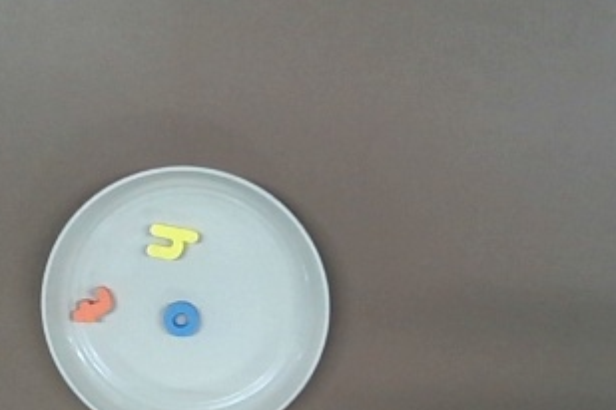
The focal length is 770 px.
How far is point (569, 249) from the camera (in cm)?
54.3
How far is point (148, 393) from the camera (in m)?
0.56
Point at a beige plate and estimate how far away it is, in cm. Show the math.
Pixel: (226, 375)
Edges: (40, 305), (329, 305)
Size in the image = 329 - 40 = 289 px
Physical size: about 20.0 cm
Depth = focal length * physical size / size in the image = 770 * 20.0 / 289 = 53.3 cm
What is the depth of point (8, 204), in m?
0.55
